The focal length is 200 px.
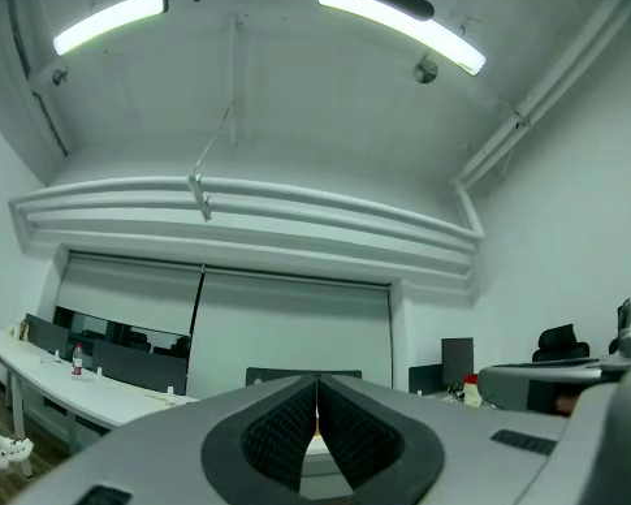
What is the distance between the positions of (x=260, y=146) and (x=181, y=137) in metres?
1.063

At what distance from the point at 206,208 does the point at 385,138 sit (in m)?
2.071

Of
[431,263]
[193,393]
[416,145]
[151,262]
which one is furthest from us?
[416,145]

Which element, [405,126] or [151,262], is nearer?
[151,262]

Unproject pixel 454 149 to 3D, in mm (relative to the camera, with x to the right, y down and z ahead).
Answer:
(1716, -1335, 2061)

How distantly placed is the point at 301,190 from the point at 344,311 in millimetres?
1118

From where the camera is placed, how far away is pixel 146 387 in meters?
0.913

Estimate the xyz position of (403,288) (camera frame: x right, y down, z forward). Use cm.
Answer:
(84.0, 32.7, 175.2)

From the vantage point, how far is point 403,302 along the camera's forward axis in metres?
1.681

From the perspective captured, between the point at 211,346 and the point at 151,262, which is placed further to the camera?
the point at 151,262

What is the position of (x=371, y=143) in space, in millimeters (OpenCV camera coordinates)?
(663, -1316, 2210)

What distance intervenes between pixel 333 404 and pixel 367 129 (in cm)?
255.7

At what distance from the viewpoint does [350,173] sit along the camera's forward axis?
2221 millimetres

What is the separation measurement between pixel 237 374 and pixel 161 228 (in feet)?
4.694

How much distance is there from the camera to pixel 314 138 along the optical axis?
7.233ft

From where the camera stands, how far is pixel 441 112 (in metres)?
1.742

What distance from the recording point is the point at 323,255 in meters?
1.739

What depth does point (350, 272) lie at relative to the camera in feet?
5.692

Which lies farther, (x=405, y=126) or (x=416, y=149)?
(x=416, y=149)

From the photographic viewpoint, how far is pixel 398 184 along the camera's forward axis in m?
2.334

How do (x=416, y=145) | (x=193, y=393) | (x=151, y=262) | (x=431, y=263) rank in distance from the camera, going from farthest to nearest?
(x=416, y=145) > (x=431, y=263) > (x=151, y=262) > (x=193, y=393)

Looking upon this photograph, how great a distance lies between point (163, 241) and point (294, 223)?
1197mm

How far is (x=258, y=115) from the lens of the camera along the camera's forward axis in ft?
6.479
